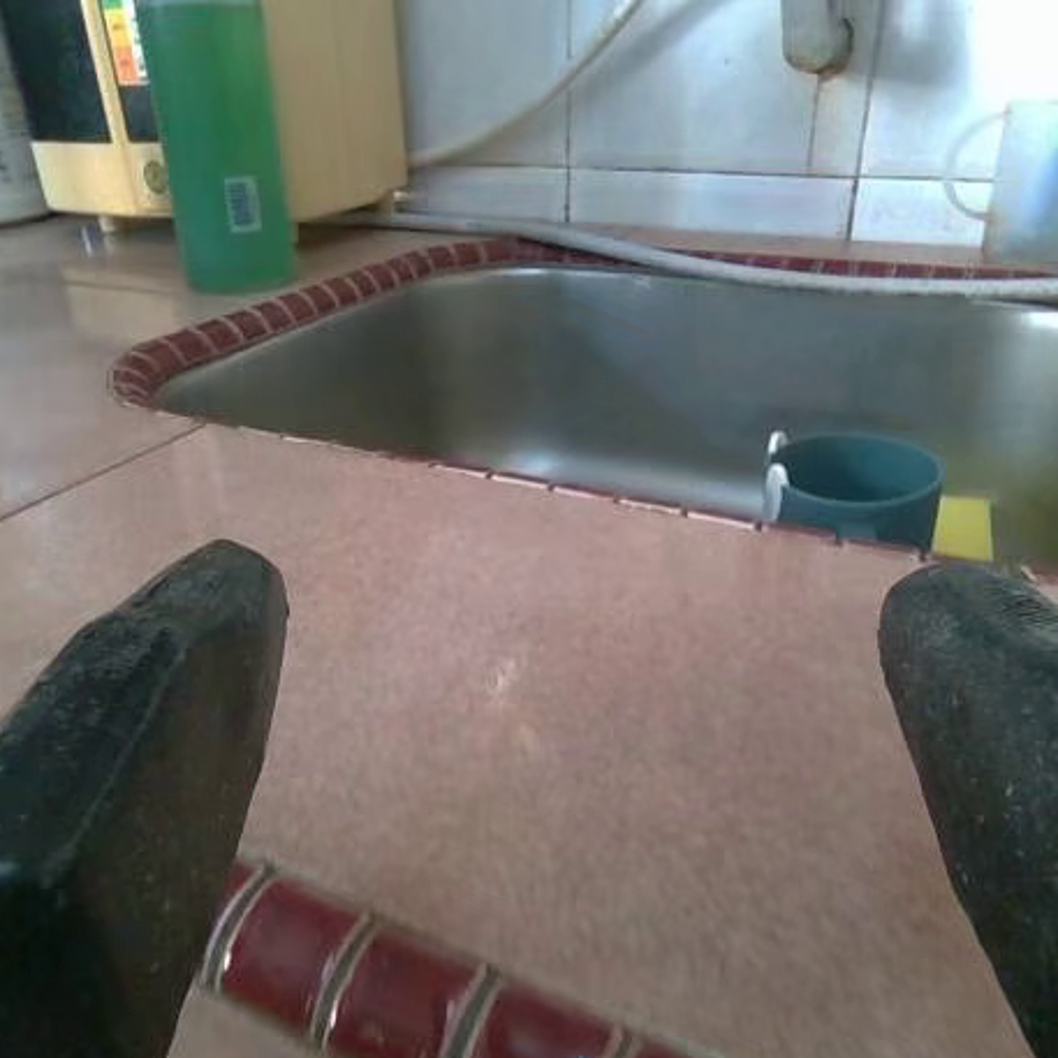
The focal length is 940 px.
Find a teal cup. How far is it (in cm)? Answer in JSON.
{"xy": [850, 485], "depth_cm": 45.7}
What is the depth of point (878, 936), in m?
0.129
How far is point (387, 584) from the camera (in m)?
0.218
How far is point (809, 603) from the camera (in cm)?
20.5
